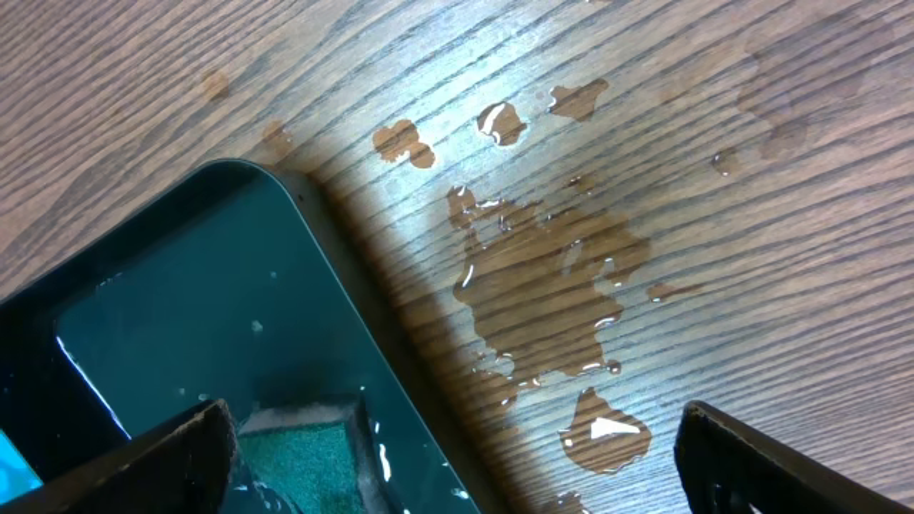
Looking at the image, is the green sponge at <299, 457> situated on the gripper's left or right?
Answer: left
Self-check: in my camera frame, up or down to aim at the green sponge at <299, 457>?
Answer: down
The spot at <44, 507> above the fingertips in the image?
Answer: no
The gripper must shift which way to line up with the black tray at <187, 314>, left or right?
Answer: left
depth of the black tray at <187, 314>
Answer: 22.3 cm
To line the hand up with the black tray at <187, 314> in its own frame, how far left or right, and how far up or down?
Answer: left: 12.9 cm, down: 4.8 cm
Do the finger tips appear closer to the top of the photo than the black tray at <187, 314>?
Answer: no
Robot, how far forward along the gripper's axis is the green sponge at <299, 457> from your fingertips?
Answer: 7.5 cm
